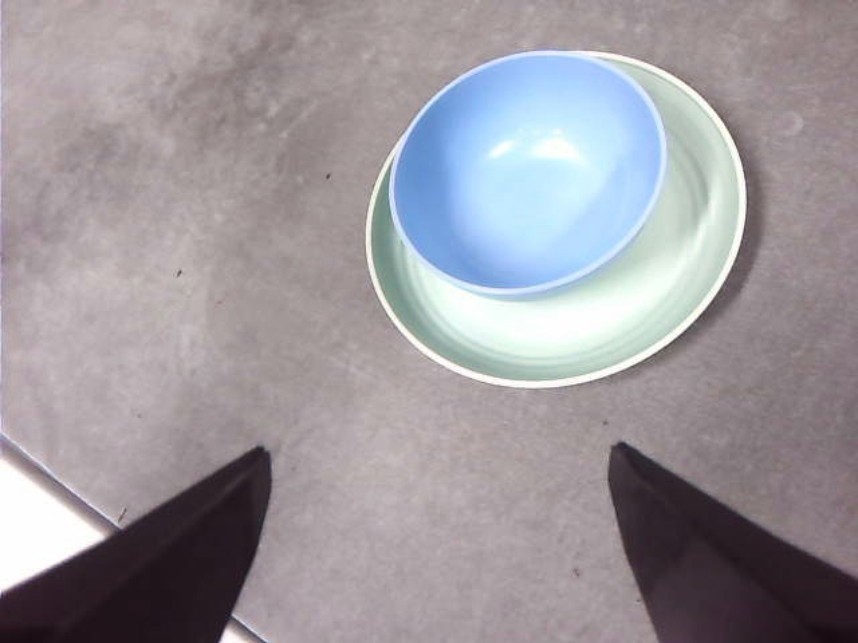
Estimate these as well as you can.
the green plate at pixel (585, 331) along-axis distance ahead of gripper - 18.9 centimetres
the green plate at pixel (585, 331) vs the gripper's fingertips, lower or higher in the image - higher
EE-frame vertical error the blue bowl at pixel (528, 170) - 2.4 centimetres up
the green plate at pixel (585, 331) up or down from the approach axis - down
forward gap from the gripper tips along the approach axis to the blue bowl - 26.8 centimetres
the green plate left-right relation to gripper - right
